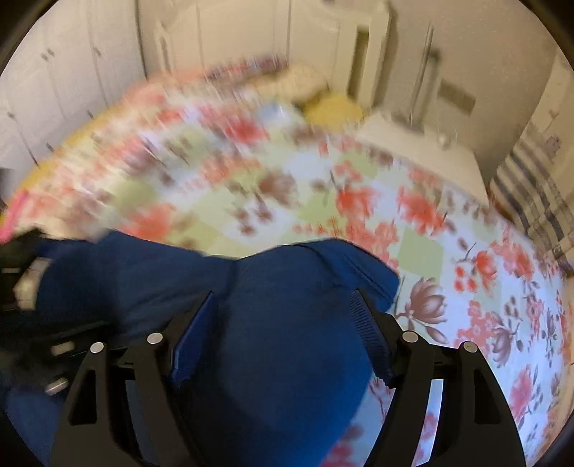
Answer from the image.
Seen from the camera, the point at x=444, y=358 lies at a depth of 6.1 cm.
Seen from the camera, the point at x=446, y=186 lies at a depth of 29.2 cm.
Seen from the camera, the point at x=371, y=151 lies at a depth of 32.6 cm.
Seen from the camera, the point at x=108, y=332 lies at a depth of 10.8 cm.
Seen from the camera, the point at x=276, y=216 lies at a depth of 24.1 cm.
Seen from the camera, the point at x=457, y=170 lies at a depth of 60.0 cm.
